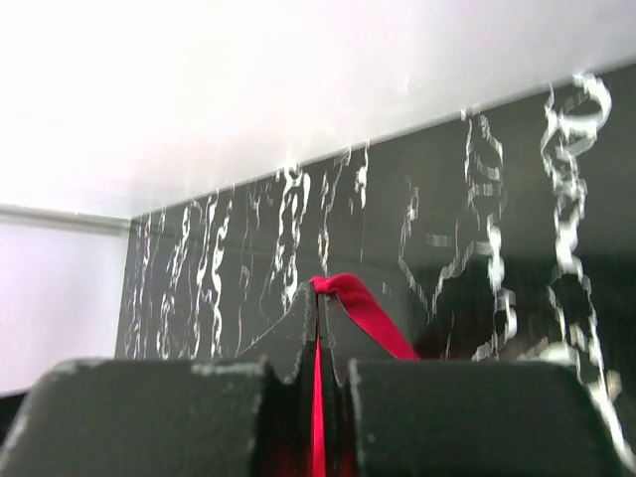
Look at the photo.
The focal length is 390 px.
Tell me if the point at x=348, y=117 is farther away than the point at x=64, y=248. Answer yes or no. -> no
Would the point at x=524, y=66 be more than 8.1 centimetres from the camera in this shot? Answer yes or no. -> yes
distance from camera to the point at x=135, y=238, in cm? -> approx. 68.9 centimetres
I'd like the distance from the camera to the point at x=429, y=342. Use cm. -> approx. 22.0 centimetres
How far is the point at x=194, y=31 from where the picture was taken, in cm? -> approx. 16.5 centimetres
